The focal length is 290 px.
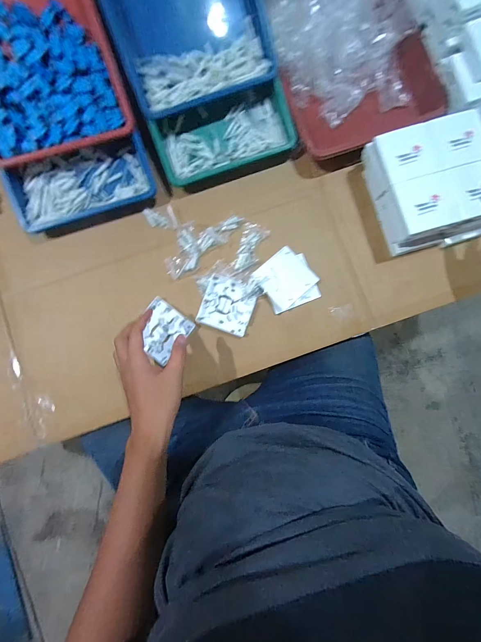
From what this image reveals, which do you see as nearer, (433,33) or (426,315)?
(433,33)

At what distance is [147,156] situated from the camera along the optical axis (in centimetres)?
49.9

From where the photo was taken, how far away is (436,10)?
46.0cm

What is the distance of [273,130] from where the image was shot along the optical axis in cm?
52.1

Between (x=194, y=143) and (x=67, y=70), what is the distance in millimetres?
218

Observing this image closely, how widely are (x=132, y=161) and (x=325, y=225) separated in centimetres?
37.1

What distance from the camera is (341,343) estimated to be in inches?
20.26

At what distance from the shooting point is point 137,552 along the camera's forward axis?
0.323m

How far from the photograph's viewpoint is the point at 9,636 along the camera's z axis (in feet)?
3.733

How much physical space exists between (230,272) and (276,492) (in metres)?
0.341

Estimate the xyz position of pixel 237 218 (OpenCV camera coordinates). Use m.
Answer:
(-0.006, -0.184, 0.516)

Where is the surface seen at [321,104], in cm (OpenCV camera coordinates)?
(15.1, -40.3, 53.5)

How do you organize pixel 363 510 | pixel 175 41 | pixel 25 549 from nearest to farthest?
pixel 363 510 → pixel 175 41 → pixel 25 549

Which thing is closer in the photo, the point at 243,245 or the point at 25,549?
the point at 243,245

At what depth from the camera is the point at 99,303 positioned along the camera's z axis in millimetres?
519

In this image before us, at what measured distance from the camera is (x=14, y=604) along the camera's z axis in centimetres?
115.7

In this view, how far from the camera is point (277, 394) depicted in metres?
0.468

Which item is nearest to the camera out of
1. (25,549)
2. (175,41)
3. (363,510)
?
(363,510)

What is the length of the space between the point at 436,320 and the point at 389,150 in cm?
102.2

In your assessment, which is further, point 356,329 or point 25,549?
point 25,549

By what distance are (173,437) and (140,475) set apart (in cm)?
12.1

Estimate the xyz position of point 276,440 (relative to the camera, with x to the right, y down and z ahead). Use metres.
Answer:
(0.044, 0.148, 0.355)

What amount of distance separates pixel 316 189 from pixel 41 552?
1620mm
